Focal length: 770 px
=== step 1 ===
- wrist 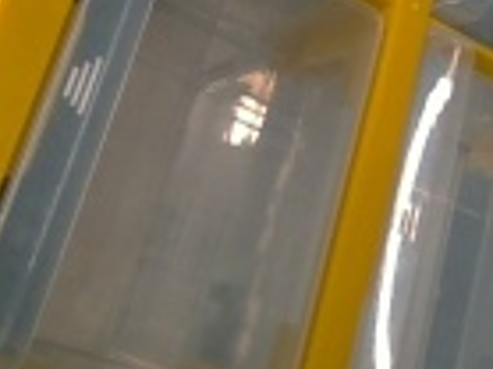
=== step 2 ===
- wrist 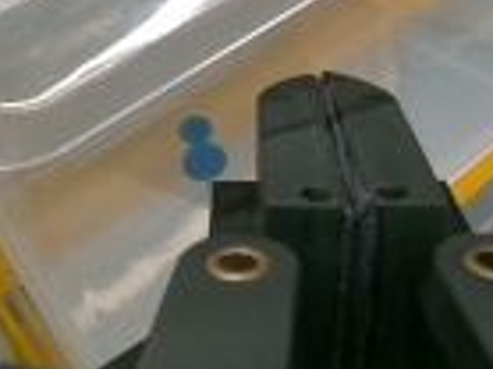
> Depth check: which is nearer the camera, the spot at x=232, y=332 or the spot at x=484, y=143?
the spot at x=232, y=332
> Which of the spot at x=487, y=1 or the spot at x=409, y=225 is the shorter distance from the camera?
the spot at x=409, y=225
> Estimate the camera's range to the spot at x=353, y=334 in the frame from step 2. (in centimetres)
8.6 centimeters
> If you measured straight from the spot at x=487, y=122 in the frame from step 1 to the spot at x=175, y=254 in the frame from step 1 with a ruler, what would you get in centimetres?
10.9 centimeters
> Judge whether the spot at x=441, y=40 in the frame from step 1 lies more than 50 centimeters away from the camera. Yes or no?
no
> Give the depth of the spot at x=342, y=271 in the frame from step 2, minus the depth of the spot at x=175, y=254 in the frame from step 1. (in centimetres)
-9.6 centimeters
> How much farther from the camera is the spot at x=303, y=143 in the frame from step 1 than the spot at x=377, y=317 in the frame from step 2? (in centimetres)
11.2 centimeters
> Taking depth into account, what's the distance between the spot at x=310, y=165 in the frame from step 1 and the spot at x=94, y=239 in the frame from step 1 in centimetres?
5.9 centimeters
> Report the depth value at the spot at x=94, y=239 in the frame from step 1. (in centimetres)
17.1 centimeters
